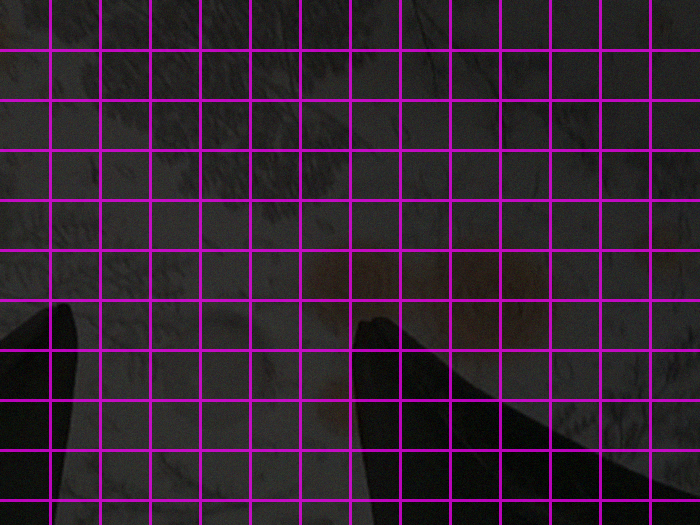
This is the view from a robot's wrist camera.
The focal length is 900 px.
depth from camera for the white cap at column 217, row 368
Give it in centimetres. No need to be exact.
30
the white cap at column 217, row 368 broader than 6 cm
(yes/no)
No.
